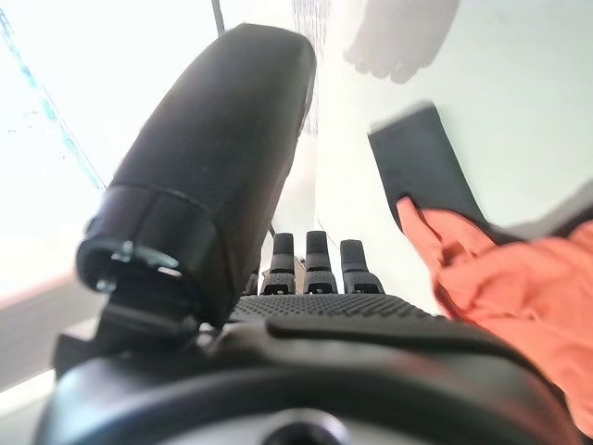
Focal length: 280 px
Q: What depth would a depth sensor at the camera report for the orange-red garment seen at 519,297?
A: The z-distance from the camera to the orange-red garment seen at 519,297 is 266 millimetres.
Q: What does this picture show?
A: A black robotic hand reaches over a pale surface with a crumpled orange-red cloth and a flat dark strip on it, and what looks like a bare foot is near the top.
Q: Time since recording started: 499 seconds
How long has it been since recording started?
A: It has been 499 seconds since recording started.
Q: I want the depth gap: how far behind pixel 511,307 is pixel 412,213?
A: Along the optical axis, pixel 412,213 is offset behind pixel 511,307 by 94 millimetres.
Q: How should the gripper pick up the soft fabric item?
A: Pinch a raised fold and lift gently.
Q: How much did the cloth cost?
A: Can't tell from the photo.
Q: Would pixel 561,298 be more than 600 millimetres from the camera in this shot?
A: no
